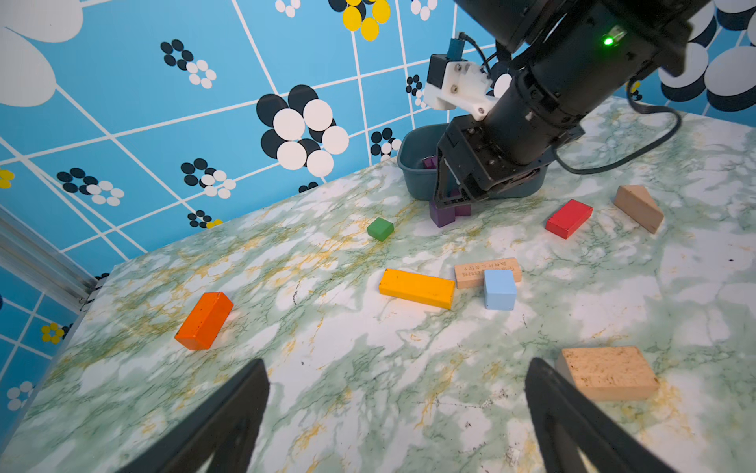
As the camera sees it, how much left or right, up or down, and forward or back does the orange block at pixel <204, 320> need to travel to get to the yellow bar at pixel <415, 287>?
right: 26.0 centimeters, then up: 3.9 centimeters, then back: 0.3 centimeters

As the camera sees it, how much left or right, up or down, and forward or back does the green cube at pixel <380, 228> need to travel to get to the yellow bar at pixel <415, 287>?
right: 4.6 centimeters, then down: 6.5 centimeters, then back: 9.0 centimeters

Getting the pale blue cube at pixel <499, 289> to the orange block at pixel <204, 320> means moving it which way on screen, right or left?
left

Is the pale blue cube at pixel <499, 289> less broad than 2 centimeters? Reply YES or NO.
NO

